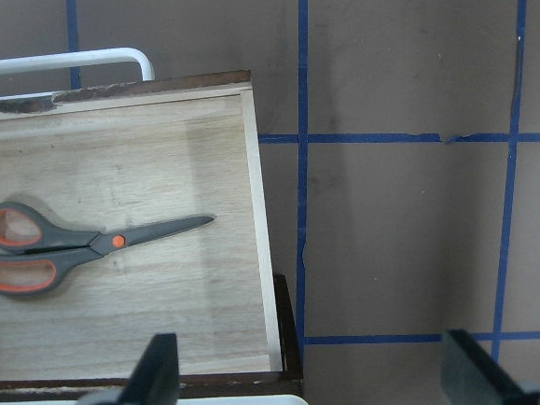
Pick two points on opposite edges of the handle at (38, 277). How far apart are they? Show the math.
Actual span ≈ 3.2 cm
Opposite edges: (37, 254), (39, 292)
Span in the image = √((39 − 37)² + (292 − 254)²) = 38 px
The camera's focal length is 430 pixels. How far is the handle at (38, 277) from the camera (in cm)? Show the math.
Distance from the camera = focal length × actual span ÷ span in the image = 430 × 3.2 ÷ 38 = 36.2 cm
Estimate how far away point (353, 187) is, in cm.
49.1
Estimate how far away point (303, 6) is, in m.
0.461
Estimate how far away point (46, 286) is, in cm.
35.8
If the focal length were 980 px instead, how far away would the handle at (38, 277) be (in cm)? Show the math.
Distance from the camera = focal length × actual span ÷ span in the image = 980 × 3.2 ÷ 38 = 82.5 cm
